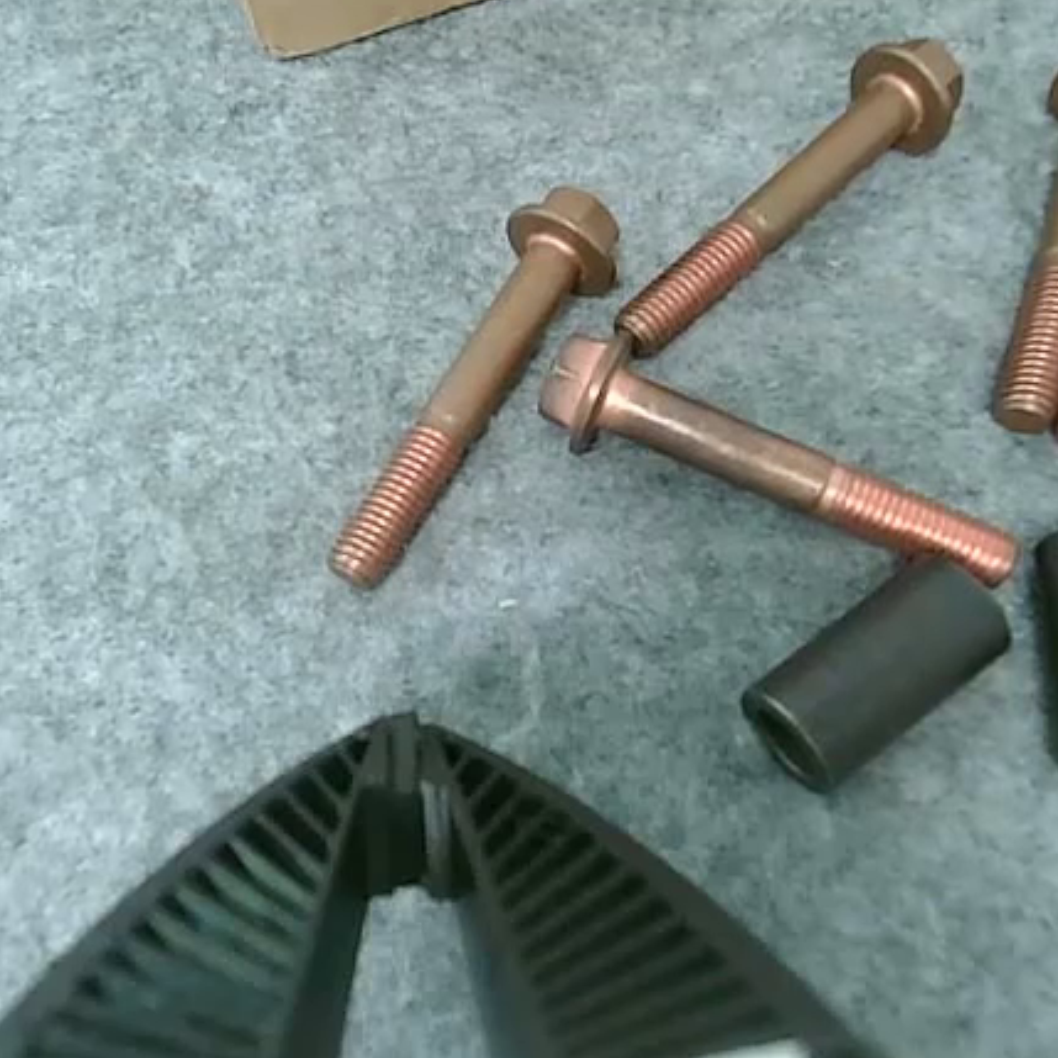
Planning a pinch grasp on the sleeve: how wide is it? 0.7 inches
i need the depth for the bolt 7.0 inches
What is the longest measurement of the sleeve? 1.4 inches
